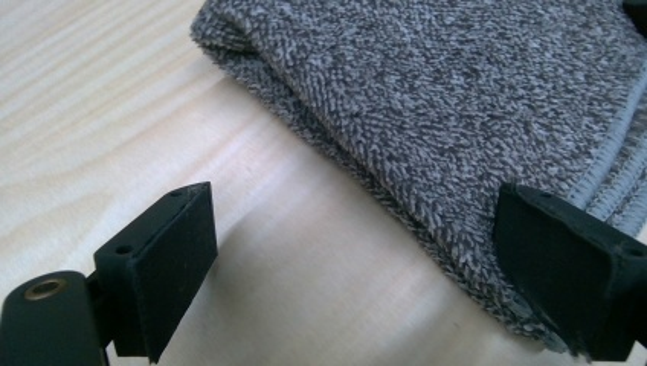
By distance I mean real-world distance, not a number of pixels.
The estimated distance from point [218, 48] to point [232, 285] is 75 millimetres.
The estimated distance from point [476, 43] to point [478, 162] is 44 millimetres.
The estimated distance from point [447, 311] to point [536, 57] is 86 millimetres.
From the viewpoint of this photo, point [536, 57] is 107 millimetres away.
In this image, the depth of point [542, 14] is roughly 117 millimetres.
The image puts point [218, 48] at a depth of 106 millimetres.
